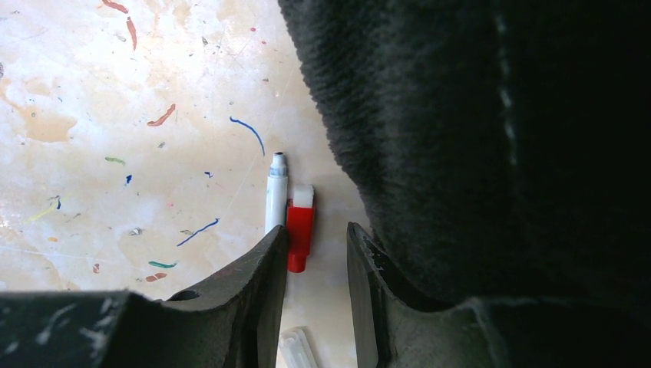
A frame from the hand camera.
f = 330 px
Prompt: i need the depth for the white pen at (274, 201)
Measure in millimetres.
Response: Looks like 151 millimetres.

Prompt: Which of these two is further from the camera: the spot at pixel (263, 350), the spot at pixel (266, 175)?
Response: The spot at pixel (266, 175) is further.

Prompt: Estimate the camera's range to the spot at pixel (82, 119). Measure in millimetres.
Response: The camera is 140 millimetres from the spot at pixel (82, 119).

